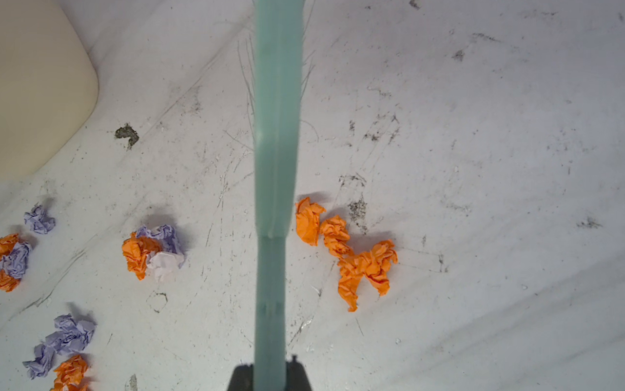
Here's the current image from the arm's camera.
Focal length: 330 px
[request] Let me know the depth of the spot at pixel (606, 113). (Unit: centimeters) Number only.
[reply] 26.3
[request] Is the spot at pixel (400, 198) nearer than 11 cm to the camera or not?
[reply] No
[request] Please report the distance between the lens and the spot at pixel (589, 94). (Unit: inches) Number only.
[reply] 10.5
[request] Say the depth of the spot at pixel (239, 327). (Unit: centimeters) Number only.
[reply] 30.0
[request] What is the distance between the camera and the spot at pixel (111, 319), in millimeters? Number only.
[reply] 324
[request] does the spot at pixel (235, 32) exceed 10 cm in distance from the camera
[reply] Yes
